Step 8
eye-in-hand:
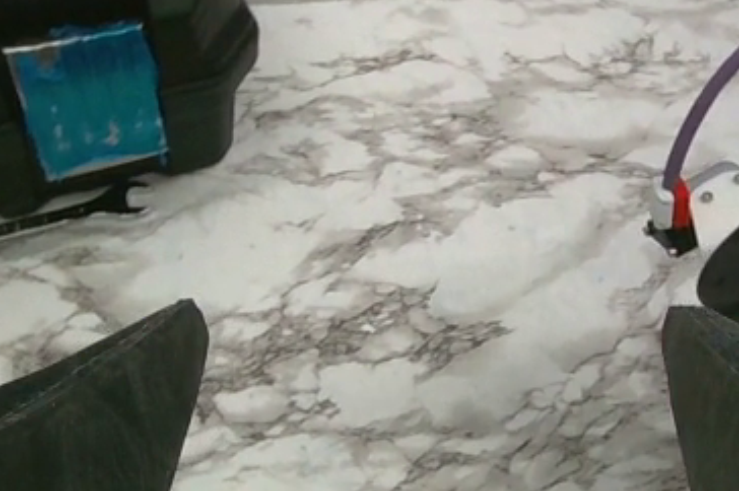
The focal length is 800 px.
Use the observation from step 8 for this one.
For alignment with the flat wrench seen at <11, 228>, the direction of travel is left.
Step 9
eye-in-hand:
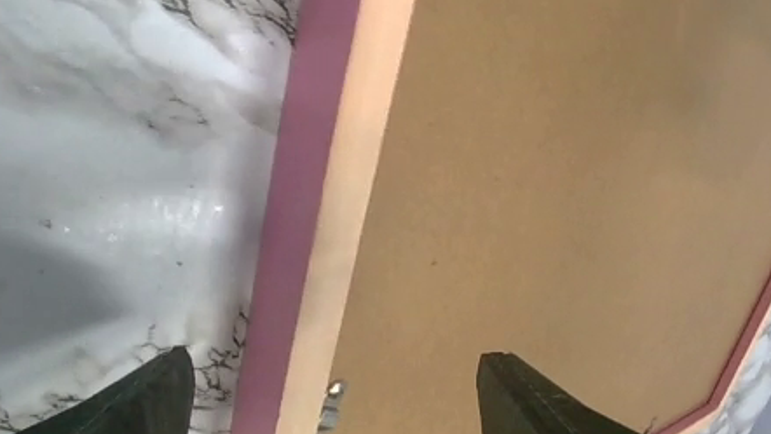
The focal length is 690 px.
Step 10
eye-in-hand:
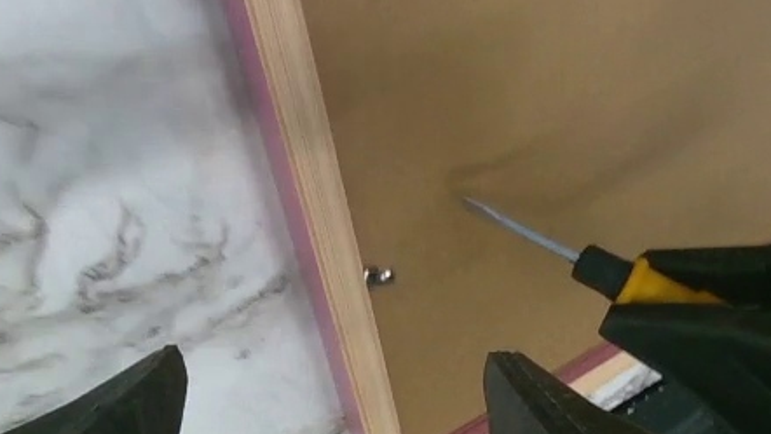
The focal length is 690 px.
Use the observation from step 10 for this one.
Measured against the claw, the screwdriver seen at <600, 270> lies right.
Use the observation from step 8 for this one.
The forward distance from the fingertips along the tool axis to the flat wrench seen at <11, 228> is 226 mm.
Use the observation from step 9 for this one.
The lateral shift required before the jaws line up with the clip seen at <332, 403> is 5 mm to the left.
